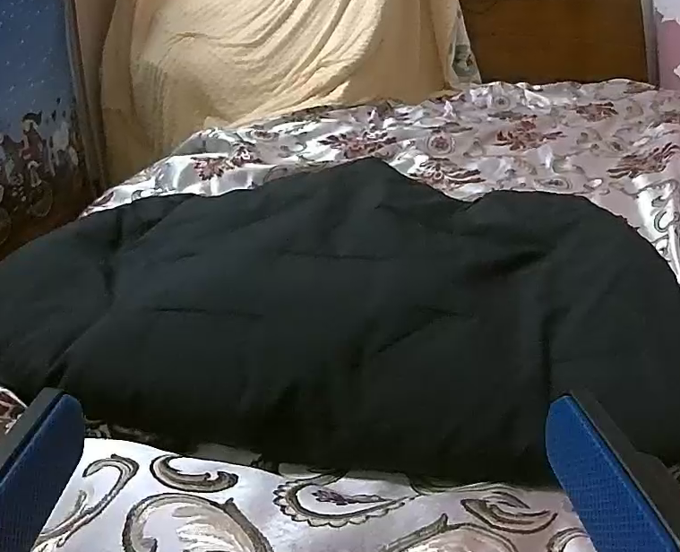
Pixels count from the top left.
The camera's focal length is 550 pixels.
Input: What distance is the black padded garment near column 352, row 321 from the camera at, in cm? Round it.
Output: ~31 cm
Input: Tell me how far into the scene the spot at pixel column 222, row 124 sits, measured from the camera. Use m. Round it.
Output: ~1.51 m
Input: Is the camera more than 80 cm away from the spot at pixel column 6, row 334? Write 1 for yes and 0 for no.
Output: 0
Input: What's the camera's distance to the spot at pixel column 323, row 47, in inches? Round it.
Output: ~61 in
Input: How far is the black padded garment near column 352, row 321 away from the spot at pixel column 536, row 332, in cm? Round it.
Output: ~11 cm
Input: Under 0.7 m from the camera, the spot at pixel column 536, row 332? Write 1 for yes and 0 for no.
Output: 1
